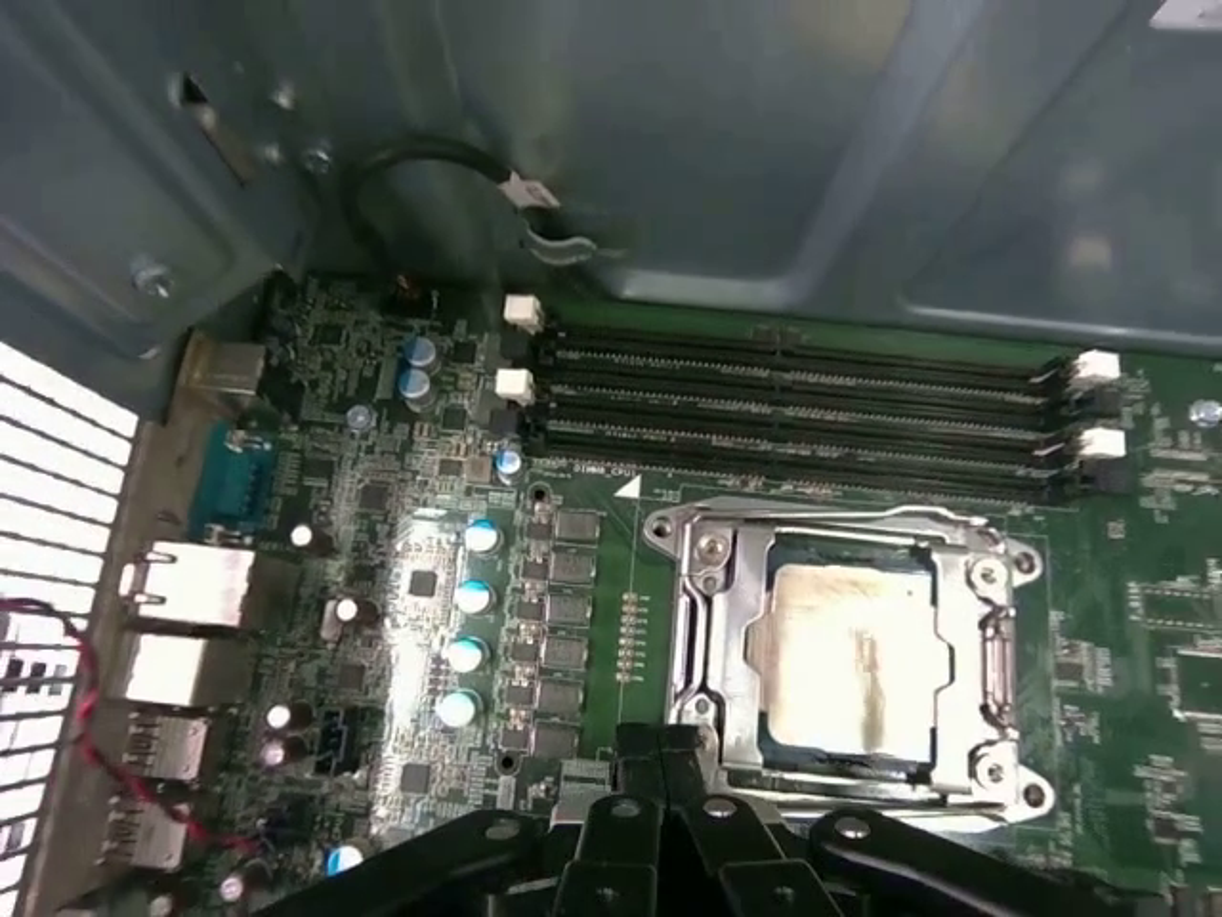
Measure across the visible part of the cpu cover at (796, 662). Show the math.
True size ≈ 8.2 cm
Opposite edges: (675, 657), (1012, 671)
Apparent size = √((1012 - 675)² + (671 - 657)²) = 337 px
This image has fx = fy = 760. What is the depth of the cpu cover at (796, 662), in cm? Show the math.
Distance = focal length × true size / apparent size = 760 × 8.2 / 337 = 18.5 cm
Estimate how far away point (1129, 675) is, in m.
0.188
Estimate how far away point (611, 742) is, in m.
0.182
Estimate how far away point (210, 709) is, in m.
0.171
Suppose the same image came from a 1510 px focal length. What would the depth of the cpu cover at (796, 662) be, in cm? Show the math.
Distance = focal length × true size / apparent size = 1510 × 8.2 / 337 = 36.7 cm
